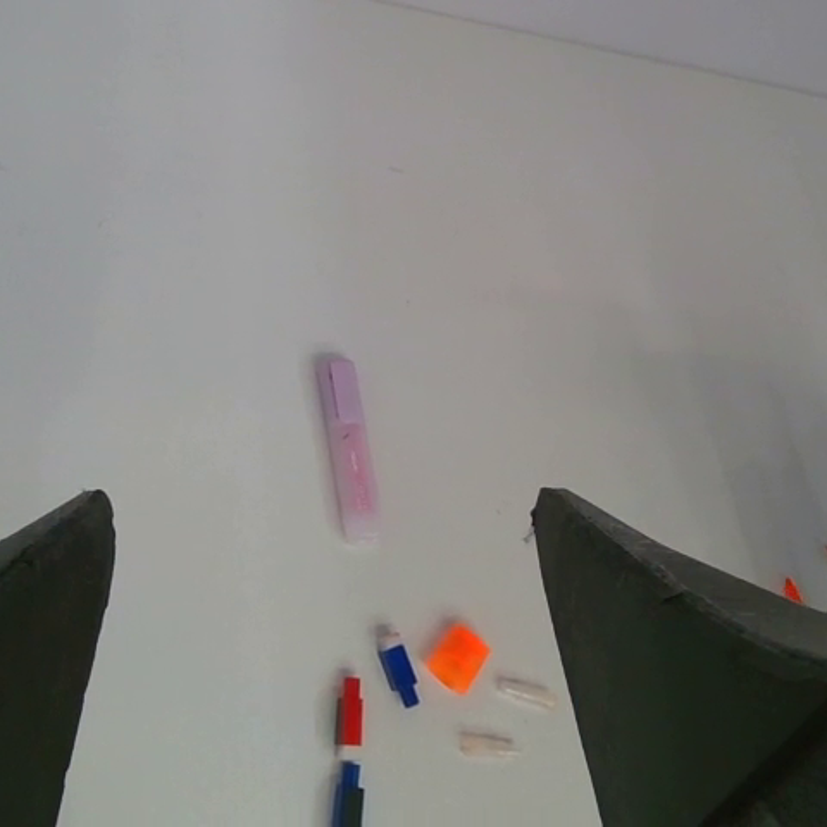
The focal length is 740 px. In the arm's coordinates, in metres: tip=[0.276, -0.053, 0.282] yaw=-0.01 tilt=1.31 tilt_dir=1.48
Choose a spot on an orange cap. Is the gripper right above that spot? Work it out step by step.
Orange cap: pixel (460, 653)
Spot straight below the gripper: (179, 651)
Gap right in the picture: about 0.159 m
Gap up in the picture: about 0.003 m
Picture right, in the arm's axes = (cos(yaw), sin(yaw)) = (cos(-0.01), sin(-0.01)) = (1.000, -0.010)
Picture up, in the arm's axes = (-sin(yaw), cos(yaw)) = (0.010, 1.000)
Move = gap right * picture right + gap up * picture up = 0.159 * (1.000, -0.010) + 0.003 * (0.010, 1.000) = (0.159, 0.001) m
New position = tip + move = (0.276, -0.053) + (0.159, 0.001) = (0.435, -0.052) m
Length of the move = sqrt(0.159^2 + 0.001^2) = 0.159 m
Lined up (within 0.02 m)? 0.159 >= 0.02, so no
